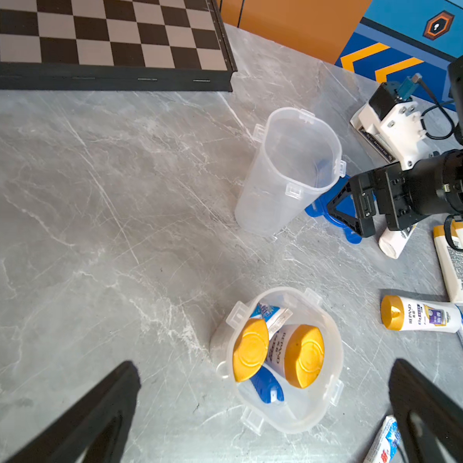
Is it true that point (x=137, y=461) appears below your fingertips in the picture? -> Yes.
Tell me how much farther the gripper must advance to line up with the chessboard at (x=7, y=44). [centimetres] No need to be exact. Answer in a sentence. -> Measured along the approach axis, the fingertips are short of the chessboard at (x=7, y=44) by 27 centimetres.
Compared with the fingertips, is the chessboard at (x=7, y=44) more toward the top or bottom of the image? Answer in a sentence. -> The chessboard at (x=7, y=44) is nearer the top of the image than the fingertips.
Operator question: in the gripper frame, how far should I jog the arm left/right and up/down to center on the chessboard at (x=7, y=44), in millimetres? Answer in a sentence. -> The alignment correction needed for the chessboard at (x=7, y=44) in the tool frame is 279 millimetres left and 128 millimetres up.
